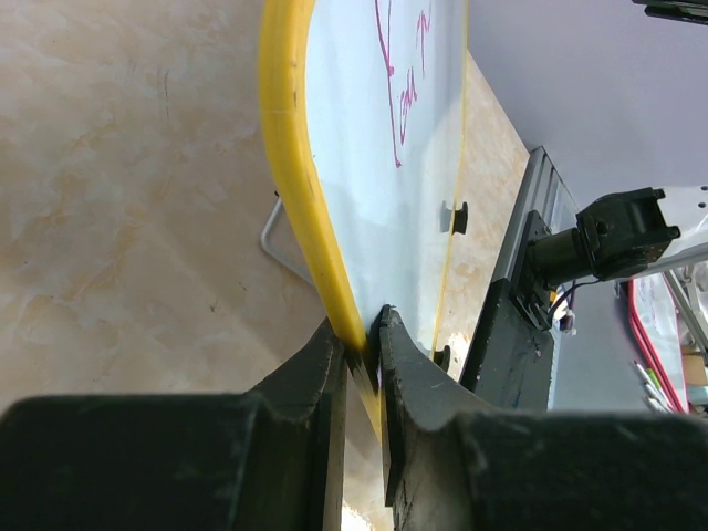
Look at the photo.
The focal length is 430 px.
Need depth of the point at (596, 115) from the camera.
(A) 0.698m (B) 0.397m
A
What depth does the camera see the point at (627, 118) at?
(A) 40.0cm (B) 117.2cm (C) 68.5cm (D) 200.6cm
C
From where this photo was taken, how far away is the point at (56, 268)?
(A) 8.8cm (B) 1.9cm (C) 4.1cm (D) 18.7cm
D
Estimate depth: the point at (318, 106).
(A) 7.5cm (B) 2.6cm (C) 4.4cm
A
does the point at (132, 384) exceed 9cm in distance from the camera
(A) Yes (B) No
A
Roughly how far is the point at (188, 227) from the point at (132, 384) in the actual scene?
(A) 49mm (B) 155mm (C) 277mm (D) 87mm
D
